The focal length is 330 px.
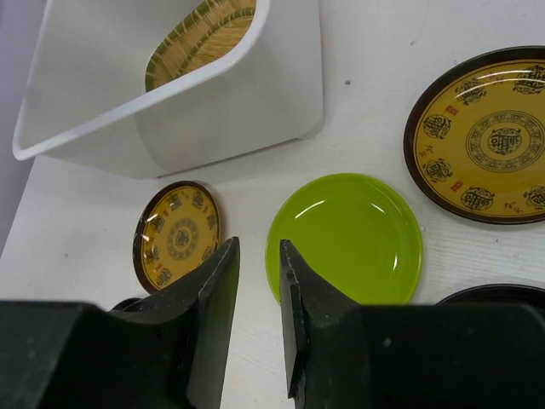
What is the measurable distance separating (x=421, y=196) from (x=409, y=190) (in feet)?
0.041

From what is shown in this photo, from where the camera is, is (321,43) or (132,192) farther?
(132,192)

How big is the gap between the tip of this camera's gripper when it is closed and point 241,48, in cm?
14.1

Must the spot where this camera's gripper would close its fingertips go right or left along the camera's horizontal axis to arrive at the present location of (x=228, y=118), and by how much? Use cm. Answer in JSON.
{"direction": "left", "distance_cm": 3.4}

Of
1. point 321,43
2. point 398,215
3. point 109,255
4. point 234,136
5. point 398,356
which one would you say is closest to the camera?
point 398,356

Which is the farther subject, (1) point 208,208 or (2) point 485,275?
(1) point 208,208

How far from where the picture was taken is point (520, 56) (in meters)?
0.273

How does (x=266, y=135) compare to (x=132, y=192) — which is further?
(x=132, y=192)

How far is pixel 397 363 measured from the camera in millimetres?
30

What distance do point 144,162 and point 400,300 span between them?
319mm

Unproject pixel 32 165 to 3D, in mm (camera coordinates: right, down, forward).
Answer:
(-559, -102, 768)

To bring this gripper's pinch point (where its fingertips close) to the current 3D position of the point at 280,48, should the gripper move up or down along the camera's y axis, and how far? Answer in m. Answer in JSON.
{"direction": "up", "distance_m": 0.137}

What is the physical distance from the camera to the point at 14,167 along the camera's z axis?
74.0 cm

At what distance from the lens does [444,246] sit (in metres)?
0.277

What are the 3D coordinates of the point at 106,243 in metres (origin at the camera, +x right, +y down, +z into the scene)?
(-0.262, 0.053, 0.520)

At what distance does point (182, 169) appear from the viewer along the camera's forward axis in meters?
0.436

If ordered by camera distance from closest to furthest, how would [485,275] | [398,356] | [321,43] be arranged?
[398,356] → [485,275] → [321,43]

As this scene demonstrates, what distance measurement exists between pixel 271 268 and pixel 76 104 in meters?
0.343

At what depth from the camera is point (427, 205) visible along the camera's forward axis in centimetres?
29.2

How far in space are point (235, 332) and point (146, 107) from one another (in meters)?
0.241

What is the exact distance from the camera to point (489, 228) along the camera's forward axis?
0.263 m

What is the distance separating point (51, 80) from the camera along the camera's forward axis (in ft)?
1.370

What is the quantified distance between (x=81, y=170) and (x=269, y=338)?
49.6 centimetres

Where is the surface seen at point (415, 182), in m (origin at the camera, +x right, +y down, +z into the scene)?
(0.123, -0.023, 0.287)

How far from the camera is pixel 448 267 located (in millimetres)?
272

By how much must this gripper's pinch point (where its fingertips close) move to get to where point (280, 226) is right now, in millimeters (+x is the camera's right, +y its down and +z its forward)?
(14, 1, 199)

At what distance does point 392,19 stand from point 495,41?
0.353 feet
